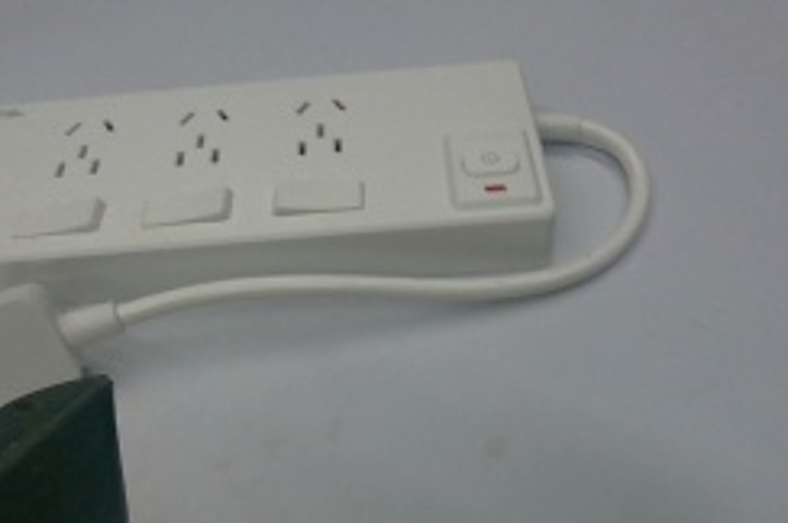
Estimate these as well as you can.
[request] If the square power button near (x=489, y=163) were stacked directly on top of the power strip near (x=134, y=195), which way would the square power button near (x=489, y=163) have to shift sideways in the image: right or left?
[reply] Left
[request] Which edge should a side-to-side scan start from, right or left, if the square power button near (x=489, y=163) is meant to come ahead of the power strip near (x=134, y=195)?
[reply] Right
